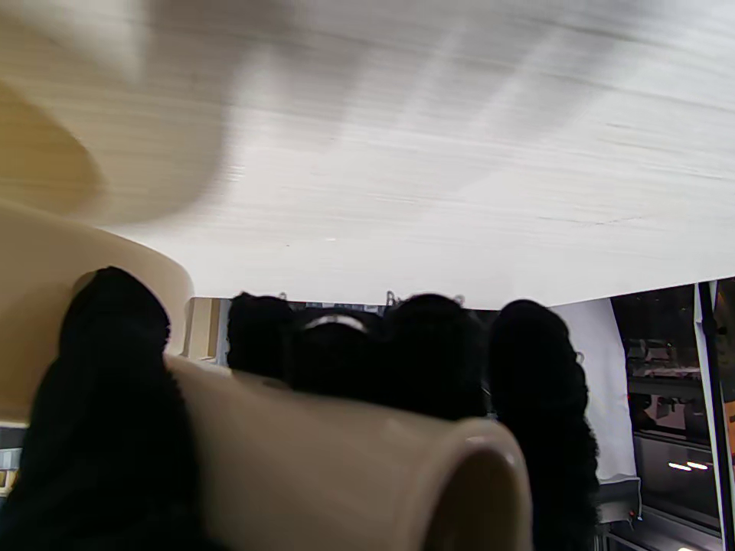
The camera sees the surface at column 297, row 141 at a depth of 16 centimetres.
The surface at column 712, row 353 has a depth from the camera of 94 centimetres.
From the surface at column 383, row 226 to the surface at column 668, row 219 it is 17 centimetres.
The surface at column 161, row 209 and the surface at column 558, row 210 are 22 centimetres apart.
